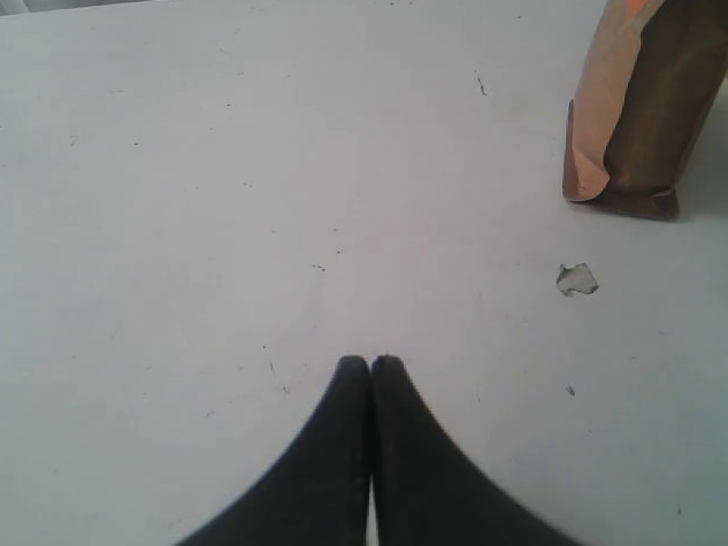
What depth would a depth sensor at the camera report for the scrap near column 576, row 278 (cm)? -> 29.9 cm
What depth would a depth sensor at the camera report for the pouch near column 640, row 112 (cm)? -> 29.2 cm
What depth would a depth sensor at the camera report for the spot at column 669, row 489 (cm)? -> 22.2 cm
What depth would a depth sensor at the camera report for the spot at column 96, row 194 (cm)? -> 38.3 cm
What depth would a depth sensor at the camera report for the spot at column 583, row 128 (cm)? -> 31.6 cm
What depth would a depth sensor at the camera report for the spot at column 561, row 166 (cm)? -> 36.8 cm
